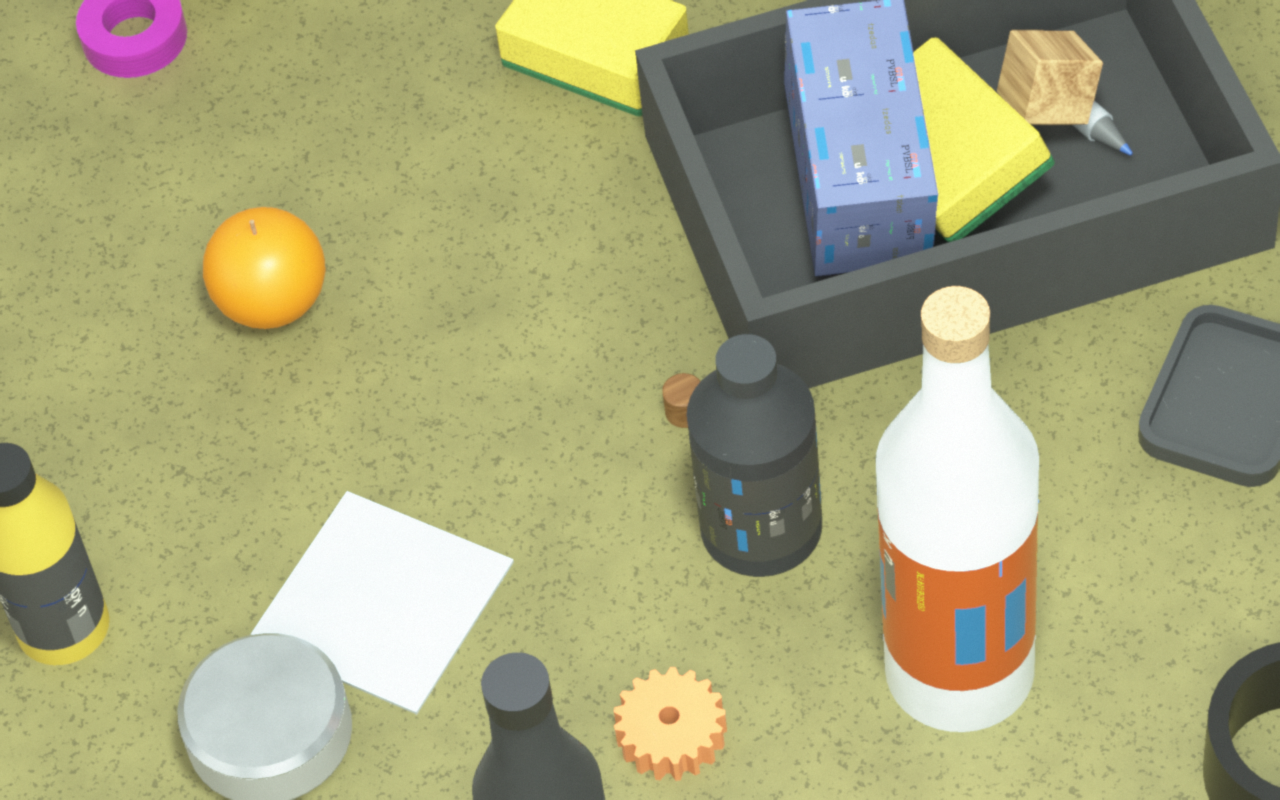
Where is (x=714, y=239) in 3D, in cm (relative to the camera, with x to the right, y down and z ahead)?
(4.0, -8.5, 190.4)

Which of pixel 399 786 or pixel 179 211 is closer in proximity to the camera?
pixel 399 786

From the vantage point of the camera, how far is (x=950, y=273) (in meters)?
1.89

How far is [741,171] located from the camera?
2022 millimetres

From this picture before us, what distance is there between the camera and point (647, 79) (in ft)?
6.47

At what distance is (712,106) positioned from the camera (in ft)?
6.64

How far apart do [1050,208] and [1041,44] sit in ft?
0.30

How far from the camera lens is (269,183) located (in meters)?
2.05

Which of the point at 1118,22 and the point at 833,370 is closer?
the point at 833,370

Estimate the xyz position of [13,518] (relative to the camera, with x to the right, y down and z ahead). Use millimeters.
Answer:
(-310, 59, 1774)

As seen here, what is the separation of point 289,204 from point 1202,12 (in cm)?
53.6

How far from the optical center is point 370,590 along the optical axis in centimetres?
187.8

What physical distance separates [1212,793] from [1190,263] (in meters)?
0.33

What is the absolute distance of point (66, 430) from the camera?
195.8 cm

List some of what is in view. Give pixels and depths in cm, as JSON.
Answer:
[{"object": "box", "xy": [859, 134], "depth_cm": 189.9}, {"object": "bottle", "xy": [755, 461], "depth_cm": 178.3}]

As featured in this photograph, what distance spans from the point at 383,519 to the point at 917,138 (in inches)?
13.68

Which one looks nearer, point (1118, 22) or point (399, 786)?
point (399, 786)

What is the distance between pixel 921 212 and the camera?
6.226 ft
